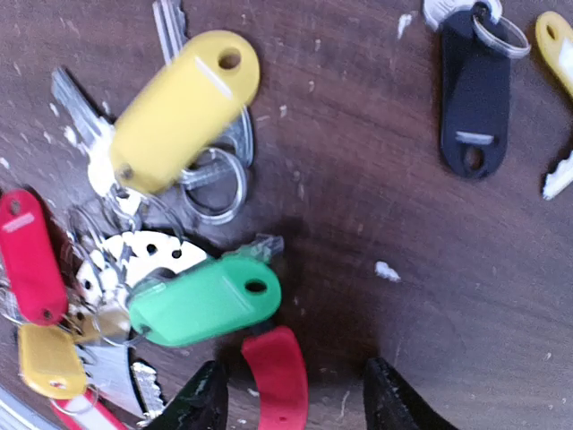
Q1. Is the gripper pointing at the yellow plate at (200, 93) tightly enough, meaning within 45mm?
A1. no

Q2. How far does the arm still need to advance before the fingertips are even with the yellow plate at (200, 93), in millimetres?
A2. 13mm

